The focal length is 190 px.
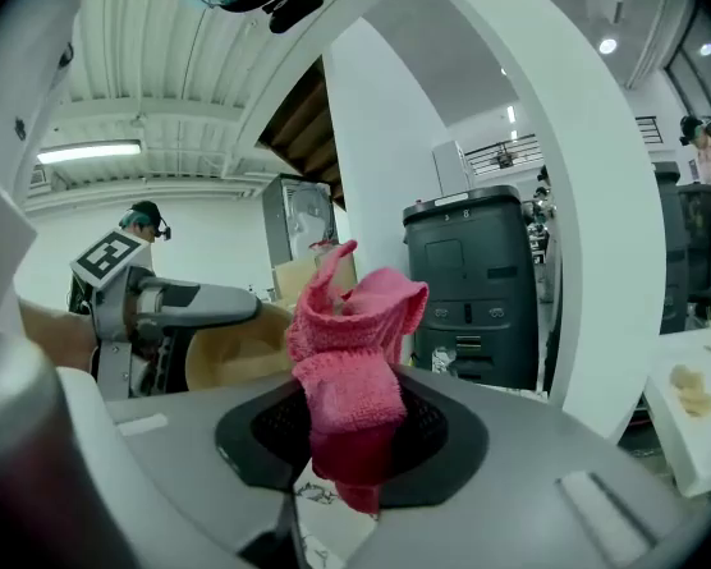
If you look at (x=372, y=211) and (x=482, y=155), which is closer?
(x=372, y=211)

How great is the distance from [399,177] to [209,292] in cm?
134.6

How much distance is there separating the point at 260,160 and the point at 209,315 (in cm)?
306.9

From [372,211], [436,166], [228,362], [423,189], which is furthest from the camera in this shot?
[436,166]

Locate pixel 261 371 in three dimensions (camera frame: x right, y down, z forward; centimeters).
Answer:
(-9.3, 8.8, 17.5)

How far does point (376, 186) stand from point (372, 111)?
0.610 m

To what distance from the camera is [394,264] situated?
1.086 metres

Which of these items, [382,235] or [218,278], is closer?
[382,235]

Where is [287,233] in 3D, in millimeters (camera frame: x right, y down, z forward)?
(-593, -437, 1574)

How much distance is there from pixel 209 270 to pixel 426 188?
10.131 feet

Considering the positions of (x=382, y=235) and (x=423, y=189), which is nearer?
(x=382, y=235)

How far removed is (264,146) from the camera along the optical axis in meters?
1.881

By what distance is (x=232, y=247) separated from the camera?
2760 millimetres

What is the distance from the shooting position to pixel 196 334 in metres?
0.132

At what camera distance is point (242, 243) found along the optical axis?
286.5 cm

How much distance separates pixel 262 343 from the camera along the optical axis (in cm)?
17.7

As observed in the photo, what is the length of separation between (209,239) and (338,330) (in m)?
3.403

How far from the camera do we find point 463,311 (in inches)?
29.04

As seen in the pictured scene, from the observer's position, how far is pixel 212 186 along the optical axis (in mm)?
2358

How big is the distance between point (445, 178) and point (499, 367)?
1.782 m

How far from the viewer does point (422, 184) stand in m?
1.428

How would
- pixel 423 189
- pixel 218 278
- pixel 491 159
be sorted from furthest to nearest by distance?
1. pixel 491 159
2. pixel 218 278
3. pixel 423 189

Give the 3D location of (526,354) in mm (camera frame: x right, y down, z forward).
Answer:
(690, 298, 612)
